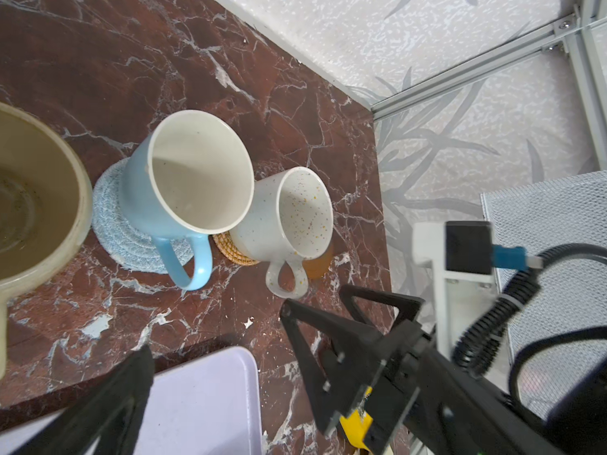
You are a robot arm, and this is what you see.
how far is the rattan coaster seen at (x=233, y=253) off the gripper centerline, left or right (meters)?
Something like 0.057 meters to the left.
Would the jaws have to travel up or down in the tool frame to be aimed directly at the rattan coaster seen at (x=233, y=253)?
It's down in the gripper's frame.
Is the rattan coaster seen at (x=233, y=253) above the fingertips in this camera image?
Yes.
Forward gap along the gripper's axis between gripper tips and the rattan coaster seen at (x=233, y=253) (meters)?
0.209 meters more.
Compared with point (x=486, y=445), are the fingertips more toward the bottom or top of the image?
The fingertips are nearer the top of the image than point (x=486, y=445).
